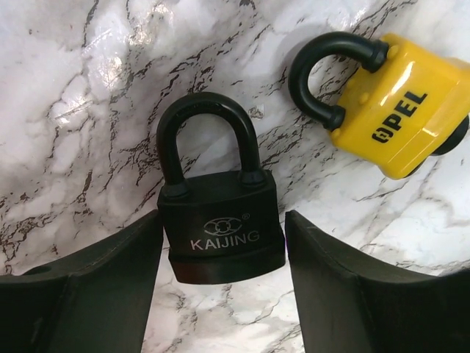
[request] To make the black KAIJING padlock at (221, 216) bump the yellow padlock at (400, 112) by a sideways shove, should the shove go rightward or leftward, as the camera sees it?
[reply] rightward
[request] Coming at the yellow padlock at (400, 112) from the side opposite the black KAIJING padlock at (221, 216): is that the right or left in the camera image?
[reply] right
